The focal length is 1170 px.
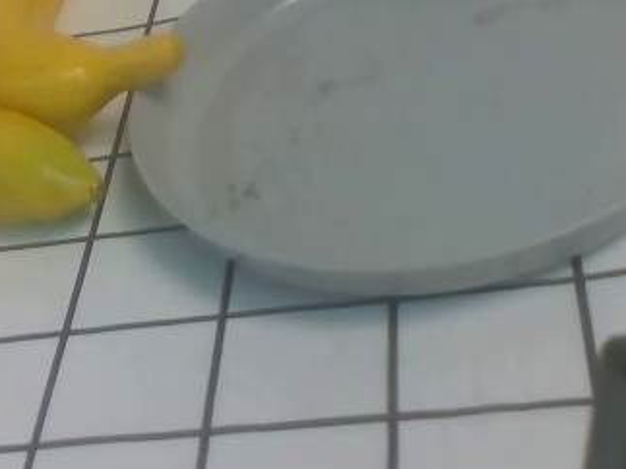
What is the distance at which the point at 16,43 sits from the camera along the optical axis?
1.297 feet

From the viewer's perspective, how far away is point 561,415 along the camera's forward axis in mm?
284

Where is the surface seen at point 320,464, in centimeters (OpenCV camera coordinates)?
(0.2, 5.6, 29.0)

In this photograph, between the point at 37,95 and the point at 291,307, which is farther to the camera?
the point at 37,95

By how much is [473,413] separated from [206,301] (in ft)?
0.295

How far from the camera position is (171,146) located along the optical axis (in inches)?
15.23

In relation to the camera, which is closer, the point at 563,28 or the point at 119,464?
the point at 119,464

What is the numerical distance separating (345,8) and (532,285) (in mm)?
153

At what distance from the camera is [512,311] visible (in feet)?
1.020

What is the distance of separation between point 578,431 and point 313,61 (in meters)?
0.178

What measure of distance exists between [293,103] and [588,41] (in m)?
0.096

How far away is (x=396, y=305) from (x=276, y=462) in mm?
57

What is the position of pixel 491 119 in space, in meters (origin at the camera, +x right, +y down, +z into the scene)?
(0.054, -0.035, 0.363)

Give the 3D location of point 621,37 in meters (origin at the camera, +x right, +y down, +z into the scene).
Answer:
(0.095, -0.061, 0.373)

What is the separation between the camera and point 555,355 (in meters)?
0.297

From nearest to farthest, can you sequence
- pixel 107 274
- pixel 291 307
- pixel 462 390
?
pixel 462 390 < pixel 291 307 < pixel 107 274

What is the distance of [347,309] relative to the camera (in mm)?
325

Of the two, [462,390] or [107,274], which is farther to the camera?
[107,274]

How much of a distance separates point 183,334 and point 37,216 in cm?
7.5

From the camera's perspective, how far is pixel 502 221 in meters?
0.331

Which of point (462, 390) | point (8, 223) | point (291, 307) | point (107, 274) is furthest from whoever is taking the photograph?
point (8, 223)

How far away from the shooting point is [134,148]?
0.372m

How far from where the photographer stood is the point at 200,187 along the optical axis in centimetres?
37.6
